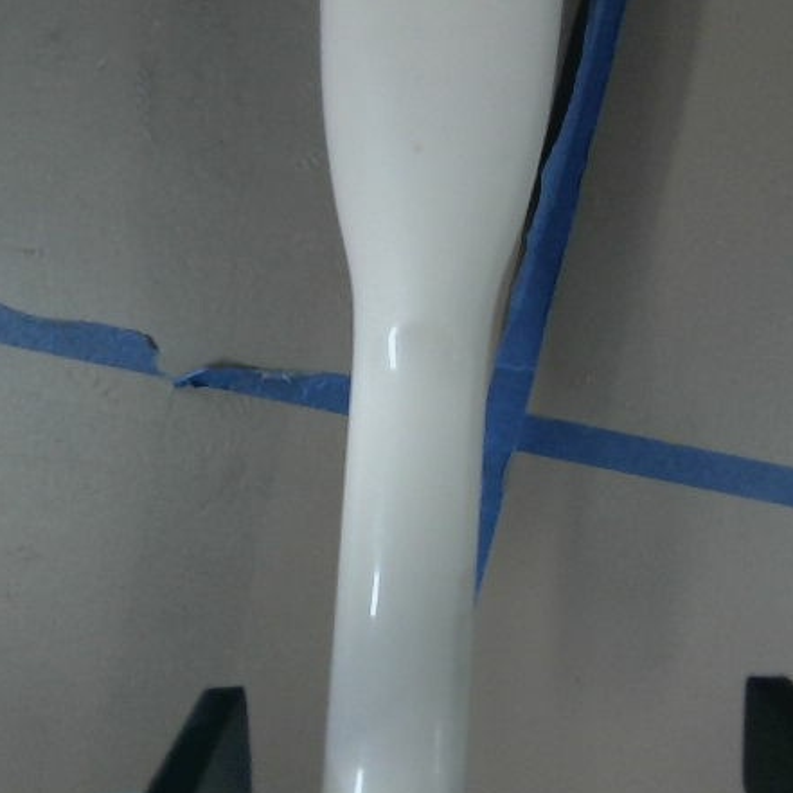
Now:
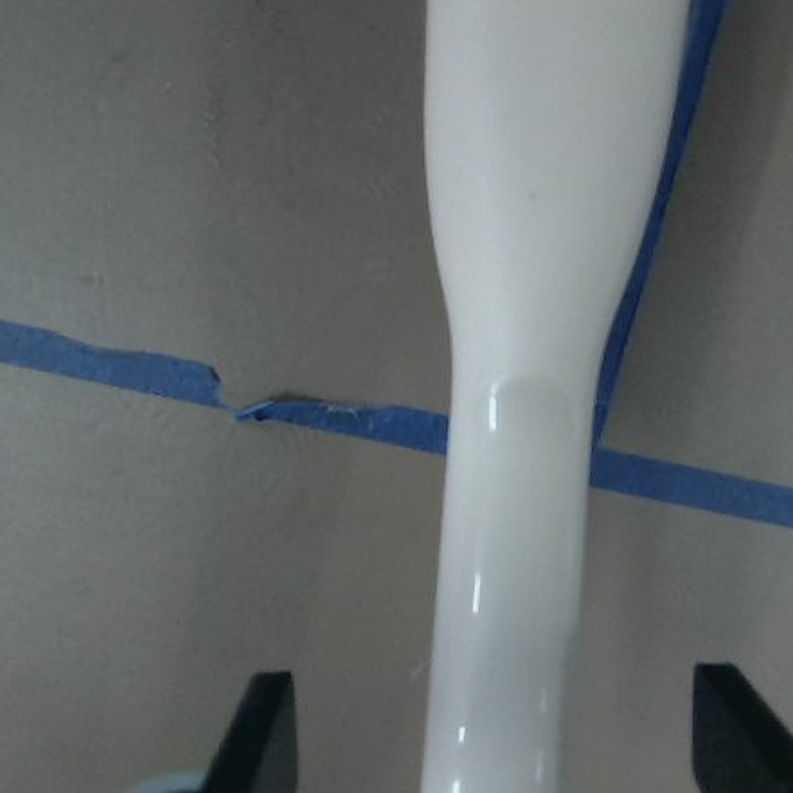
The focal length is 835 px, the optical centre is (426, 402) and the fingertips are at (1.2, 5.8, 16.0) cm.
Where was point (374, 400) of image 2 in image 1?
[307, 366]
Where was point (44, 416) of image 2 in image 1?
out of view
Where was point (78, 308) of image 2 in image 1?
[20, 279]
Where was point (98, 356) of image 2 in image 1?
[39, 326]
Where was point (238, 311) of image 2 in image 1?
[173, 281]
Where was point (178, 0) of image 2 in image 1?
out of view
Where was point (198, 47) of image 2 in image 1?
[129, 25]
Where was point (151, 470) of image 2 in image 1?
[94, 437]
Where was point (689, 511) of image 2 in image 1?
[616, 476]
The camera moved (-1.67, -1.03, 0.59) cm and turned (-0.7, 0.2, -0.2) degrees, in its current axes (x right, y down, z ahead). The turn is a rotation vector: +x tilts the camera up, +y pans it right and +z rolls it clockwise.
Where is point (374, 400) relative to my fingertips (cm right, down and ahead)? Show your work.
Match in image 1: (307, 366)
Lens distortion: small
Corrected for the turn = (307, 366) rotated by (0.7, -0.2, 0.2) degrees = (304, 355)
Parallax in x = 304 − 374 = -70 px
Pixels from centre = 304 − 426 = -122 px
Depth = (focal length × move right − pixels from centre × move ahead) / parallax = (835 × (-1.67) − (-122) × 0.59) / (-70) = (-1394.45 − (-71.98)) / (-70) = -1322.47 / (-70) = 18.9 cm
Right of the camera = (x − centre x) × depth / focal length = (374 − 426) × 18.9 / 835 = -1.2 cm
Down from the camera = (y − centre y) × depth / focal length = (400 − 402) × 18.9 / 835 = 0.0 cm
Offset = (right, down, depth) − fingertips = (-1.2, 0.0, 18.9) − (1.2, 5.8, 16.0) = (-2.4, -5.8, 2.9) cm
Is that point where the fingertips would close? no
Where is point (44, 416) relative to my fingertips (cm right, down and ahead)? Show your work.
Match in image 1: out of view, so can't triangulate
Depth ≈ 19.4 cm
Right of the camera = (x − centre x) × depth / focal length = (44 − 426) × 19.4 / 835 = -8.9 cm
Down from the camera = (y − centre y) × depth / focal length = (416 − 402) × 19.4 / 835 = 0.3 cm
Offset = (right, down, depth) − fingertips = (-8.9, 0.3, 19.4) − (1.2, 5.8, 16.0) = (-10.1, -5.5, 3.4) cm
Is that point where the fingertips would close? no
